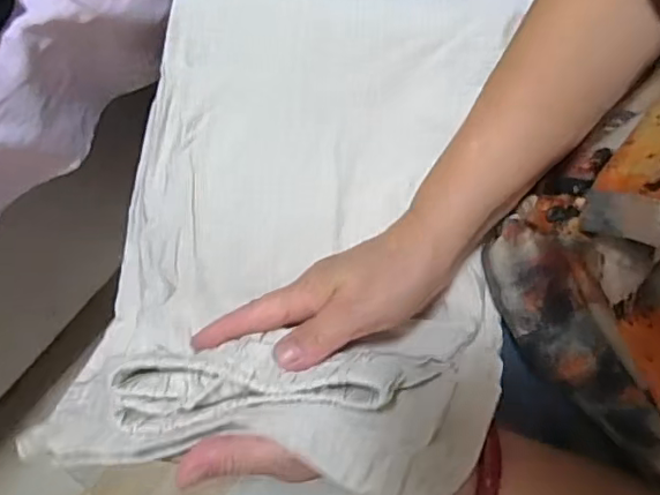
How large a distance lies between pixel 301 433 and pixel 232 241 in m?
0.152

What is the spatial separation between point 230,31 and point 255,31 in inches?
0.70

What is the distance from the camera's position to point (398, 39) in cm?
45.0

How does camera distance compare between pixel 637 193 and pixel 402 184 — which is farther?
pixel 402 184

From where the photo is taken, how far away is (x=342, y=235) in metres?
0.436

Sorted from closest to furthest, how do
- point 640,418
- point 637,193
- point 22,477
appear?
point 637,193 < point 640,418 < point 22,477

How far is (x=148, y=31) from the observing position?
0.513 meters

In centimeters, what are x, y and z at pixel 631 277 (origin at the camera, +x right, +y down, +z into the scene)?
(13.7, 1.3, 28.7)

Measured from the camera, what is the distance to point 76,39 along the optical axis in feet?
1.551

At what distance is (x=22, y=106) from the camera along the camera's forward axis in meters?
0.473

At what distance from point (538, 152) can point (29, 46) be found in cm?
35.1

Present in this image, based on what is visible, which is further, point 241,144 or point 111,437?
point 241,144

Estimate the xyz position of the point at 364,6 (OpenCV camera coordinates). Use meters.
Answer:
(0.026, -0.181, 0.470)

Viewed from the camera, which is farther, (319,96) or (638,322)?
(319,96)

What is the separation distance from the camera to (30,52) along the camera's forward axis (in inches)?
17.81

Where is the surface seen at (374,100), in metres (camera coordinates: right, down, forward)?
(0.031, -0.102, 0.441)

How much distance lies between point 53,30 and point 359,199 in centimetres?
24.6

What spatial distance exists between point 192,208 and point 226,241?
3.2cm

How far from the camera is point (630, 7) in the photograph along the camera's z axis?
1.107 feet

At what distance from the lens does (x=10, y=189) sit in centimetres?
52.4

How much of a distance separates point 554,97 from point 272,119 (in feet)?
0.617

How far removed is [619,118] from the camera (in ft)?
1.180

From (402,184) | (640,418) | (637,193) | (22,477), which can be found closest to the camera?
(637,193)
